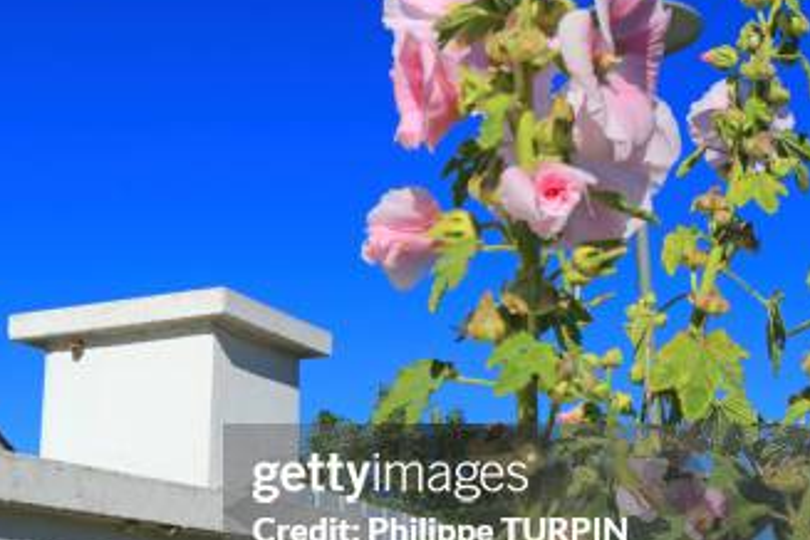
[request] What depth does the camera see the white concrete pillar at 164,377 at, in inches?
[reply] 117.5 inches, roughly.
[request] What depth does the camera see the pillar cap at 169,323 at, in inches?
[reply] 117.6 inches, roughly.
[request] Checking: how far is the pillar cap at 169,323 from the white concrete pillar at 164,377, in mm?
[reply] I'd say 78 millimetres.
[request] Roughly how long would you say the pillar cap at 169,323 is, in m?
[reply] Around 0.459 metres, longest side.
